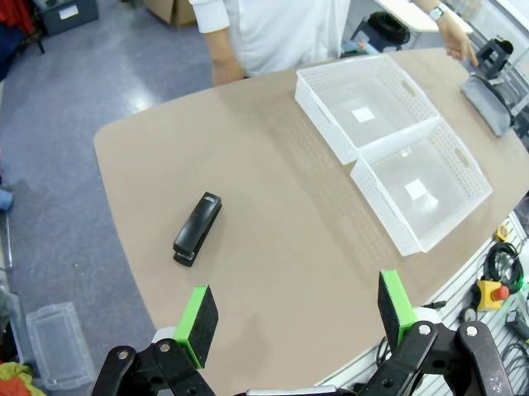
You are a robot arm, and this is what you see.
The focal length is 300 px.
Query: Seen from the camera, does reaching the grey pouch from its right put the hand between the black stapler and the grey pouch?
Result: no
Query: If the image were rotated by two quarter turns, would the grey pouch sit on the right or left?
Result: left
